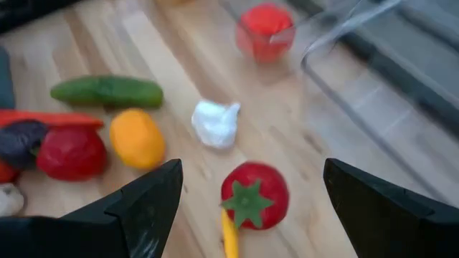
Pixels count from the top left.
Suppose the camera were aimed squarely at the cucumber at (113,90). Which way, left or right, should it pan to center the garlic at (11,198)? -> left
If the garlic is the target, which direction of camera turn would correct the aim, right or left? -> left
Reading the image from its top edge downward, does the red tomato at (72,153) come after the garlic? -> no
